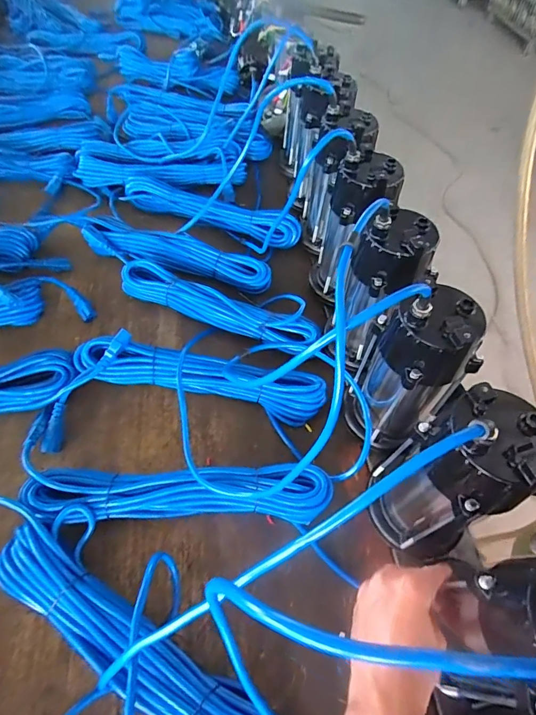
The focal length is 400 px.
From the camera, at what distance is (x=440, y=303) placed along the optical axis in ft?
1.314

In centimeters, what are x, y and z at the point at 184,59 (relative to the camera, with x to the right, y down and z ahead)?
(-22.7, -80.7, 108.9)

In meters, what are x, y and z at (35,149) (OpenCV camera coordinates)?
(-0.519, -0.465, 0.899)

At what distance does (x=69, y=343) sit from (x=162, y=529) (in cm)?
34.9

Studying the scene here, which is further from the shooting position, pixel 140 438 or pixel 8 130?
pixel 8 130

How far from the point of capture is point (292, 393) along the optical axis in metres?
0.554

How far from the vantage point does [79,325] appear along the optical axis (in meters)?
0.666

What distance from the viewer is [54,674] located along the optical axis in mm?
410

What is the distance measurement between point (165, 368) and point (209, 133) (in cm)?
61.7

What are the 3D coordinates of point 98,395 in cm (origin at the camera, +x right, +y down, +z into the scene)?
(-25.0, 5.5, 59.3)

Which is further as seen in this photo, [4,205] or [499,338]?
[499,338]

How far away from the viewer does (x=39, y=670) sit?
408 millimetres

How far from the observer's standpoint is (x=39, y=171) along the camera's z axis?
0.863m

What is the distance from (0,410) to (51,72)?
1.065m

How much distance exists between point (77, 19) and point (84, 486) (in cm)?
170.2

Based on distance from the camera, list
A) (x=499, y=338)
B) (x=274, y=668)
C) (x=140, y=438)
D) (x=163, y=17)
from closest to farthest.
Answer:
1. (x=274, y=668)
2. (x=140, y=438)
3. (x=163, y=17)
4. (x=499, y=338)

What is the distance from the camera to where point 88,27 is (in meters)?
1.395

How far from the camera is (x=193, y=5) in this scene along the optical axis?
1475 millimetres

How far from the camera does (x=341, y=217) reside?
55.0 centimetres

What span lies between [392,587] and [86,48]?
1674 millimetres

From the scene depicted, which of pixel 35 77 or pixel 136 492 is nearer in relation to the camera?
pixel 136 492

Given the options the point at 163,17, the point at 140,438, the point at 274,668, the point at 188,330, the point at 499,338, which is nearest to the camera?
the point at 274,668

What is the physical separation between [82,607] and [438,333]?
1.447 feet
